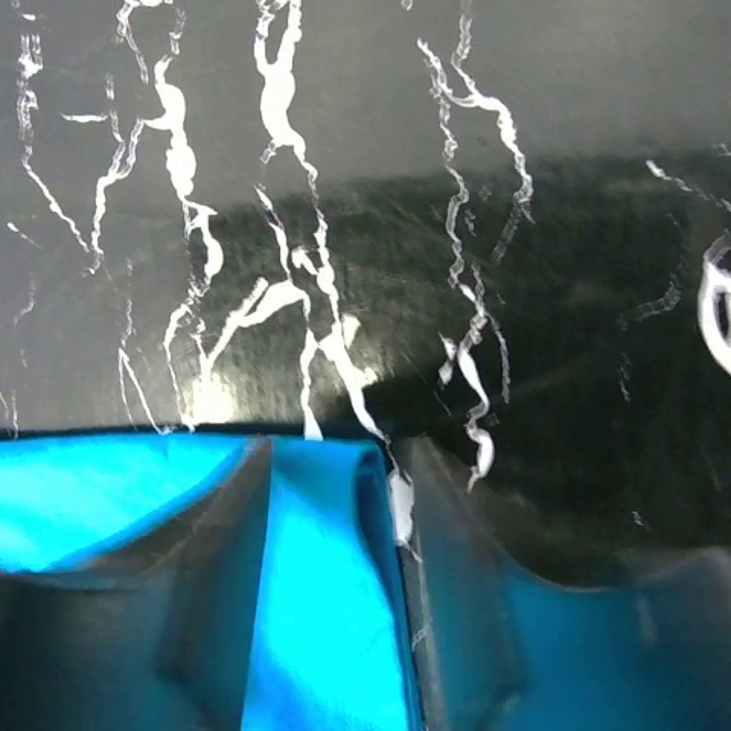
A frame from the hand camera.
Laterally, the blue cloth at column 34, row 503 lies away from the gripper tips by 105 mm left.
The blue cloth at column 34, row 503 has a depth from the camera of 202 mm.
